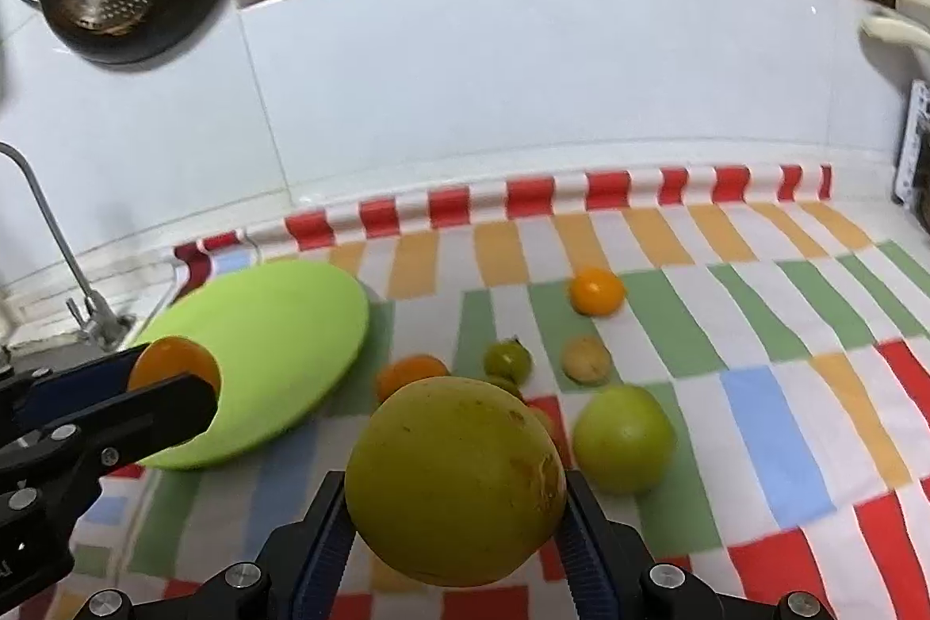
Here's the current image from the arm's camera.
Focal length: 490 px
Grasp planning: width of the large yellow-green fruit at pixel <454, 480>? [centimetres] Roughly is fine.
The width across the large yellow-green fruit at pixel <454, 480> works out to 4 centimetres.
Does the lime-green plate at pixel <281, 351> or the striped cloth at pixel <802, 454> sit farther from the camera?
Of the lime-green plate at pixel <281, 351> and the striped cloth at pixel <802, 454>, the one sitting further away is the lime-green plate.
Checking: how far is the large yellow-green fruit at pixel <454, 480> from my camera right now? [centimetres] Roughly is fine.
Seen from the camera, the large yellow-green fruit at pixel <454, 480> lies at a depth of 9 centimetres.
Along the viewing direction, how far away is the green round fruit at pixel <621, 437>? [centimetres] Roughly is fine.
Looking through the camera, the green round fruit at pixel <621, 437> is about 20 centimetres away.
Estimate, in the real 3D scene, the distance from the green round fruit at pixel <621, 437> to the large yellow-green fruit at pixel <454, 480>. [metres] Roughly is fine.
The large yellow-green fruit at pixel <454, 480> lies at a distance from the green round fruit at pixel <621, 437> of about 0.13 metres.
